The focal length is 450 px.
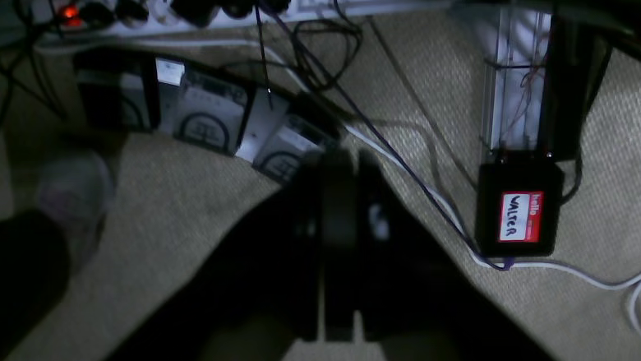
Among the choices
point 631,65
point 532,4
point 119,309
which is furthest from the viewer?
point 119,309

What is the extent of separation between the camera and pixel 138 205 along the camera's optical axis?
2.282ft

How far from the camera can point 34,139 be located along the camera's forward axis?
65.7 cm

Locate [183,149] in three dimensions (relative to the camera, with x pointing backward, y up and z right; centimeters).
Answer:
(-64.4, 4.5, -19.5)

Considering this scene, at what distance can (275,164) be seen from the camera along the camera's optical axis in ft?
2.001

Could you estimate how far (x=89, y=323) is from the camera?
82.4 cm

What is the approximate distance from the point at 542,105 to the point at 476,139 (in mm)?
100

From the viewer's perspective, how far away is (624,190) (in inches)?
25.69

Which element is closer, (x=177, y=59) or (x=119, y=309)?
(x=177, y=59)

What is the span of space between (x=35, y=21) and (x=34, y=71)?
4.46 inches

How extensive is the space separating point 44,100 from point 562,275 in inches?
32.96

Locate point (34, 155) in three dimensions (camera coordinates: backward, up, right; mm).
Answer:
(-670, 36, -422)

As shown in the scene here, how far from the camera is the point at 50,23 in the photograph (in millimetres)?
517

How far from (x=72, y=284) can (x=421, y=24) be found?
71.3 cm

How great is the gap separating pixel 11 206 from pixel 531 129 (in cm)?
76.0

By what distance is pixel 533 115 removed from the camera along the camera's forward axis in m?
0.539

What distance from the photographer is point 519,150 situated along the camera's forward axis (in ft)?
1.837

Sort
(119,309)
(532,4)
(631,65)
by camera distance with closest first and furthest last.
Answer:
(532,4)
(631,65)
(119,309)

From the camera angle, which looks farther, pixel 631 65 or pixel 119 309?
pixel 119 309

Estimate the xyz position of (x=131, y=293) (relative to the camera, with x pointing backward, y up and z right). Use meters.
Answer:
(-0.777, -0.194, -0.326)

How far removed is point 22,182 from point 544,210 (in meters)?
0.737

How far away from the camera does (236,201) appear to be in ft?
2.198
